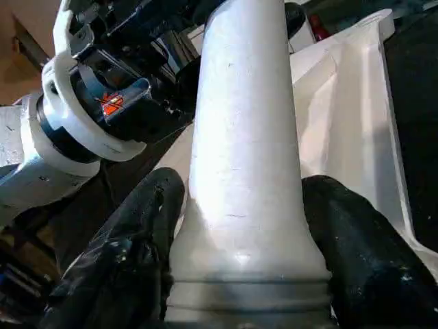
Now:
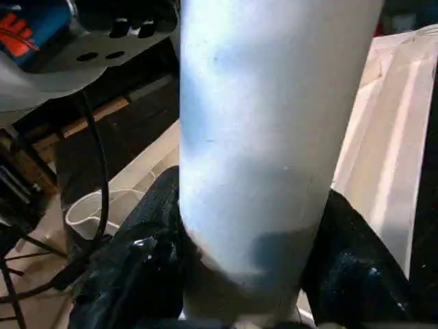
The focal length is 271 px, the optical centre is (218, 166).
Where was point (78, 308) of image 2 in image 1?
on the gripper
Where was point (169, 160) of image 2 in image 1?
hidden
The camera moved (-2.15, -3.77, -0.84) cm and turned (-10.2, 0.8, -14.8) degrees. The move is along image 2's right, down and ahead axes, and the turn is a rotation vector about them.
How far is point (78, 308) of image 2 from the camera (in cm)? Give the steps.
Same point in image 1: it moves with the camera, so can't triangulate
Depth by eye ≈ 5.5 cm
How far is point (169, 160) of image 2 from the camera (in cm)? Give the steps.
Same point in image 1: hidden, so can't triangulate
Depth by eye ≈ 40.4 cm
